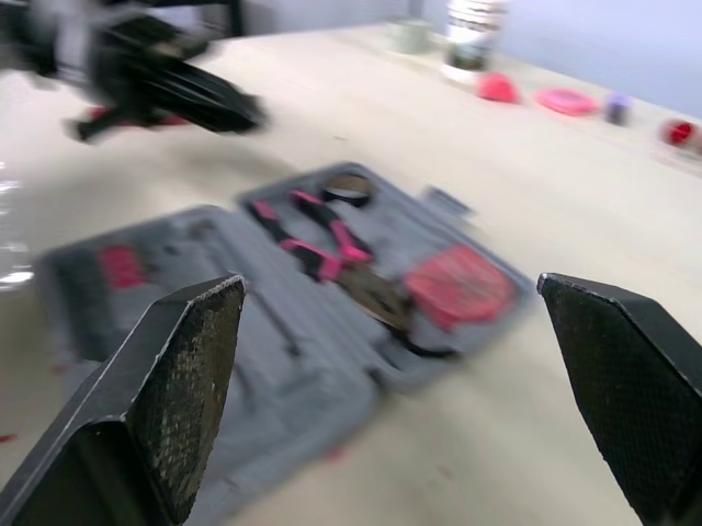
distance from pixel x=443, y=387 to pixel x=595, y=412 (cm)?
My estimate is 14.7 centimeters.
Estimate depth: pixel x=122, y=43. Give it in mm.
Pixel x=122, y=43 sits about 246 millimeters away.
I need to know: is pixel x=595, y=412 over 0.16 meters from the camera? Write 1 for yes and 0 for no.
0
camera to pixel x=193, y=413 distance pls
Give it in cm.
7.1 centimeters, roughly.
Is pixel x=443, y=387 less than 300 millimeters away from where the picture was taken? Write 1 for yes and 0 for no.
1
